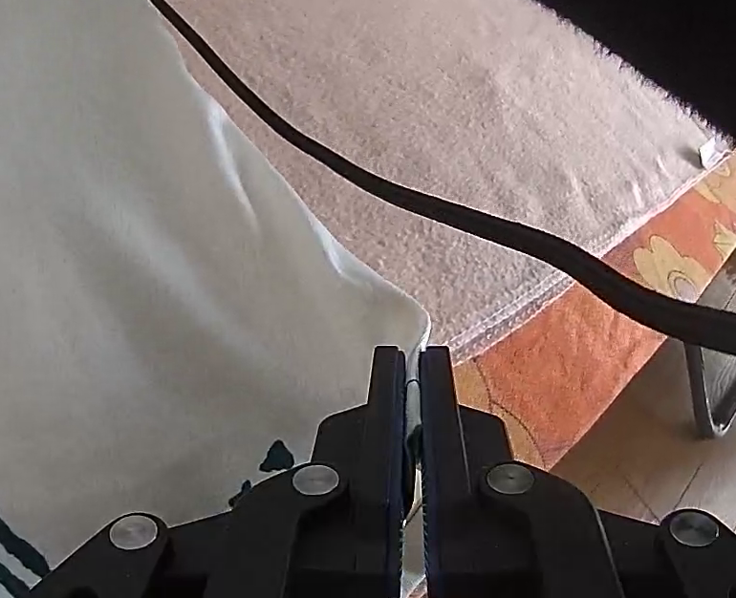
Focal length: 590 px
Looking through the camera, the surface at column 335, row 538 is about 7.3 centimeters away.
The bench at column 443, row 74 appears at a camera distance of 26.0 centimeters.
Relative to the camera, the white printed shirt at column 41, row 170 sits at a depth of 14.4 centimeters.
